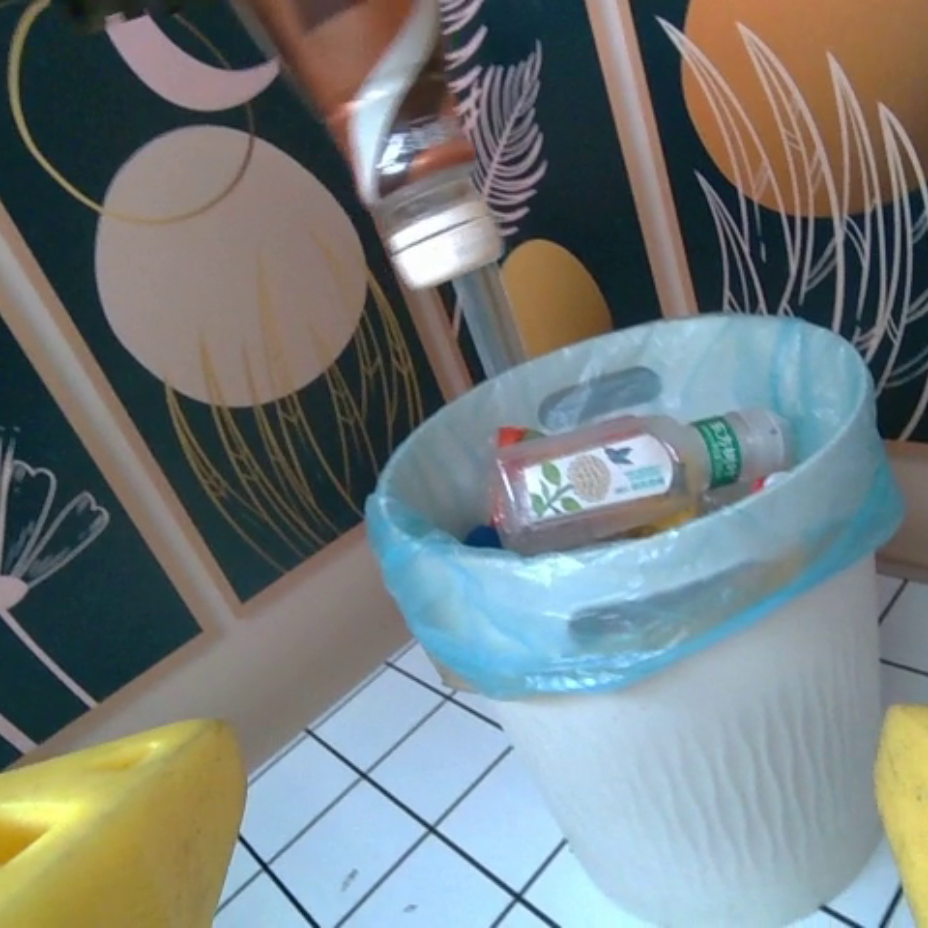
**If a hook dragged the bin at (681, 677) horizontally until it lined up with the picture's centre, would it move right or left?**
left

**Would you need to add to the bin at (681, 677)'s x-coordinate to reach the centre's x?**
no

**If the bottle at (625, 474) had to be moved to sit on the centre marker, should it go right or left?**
left

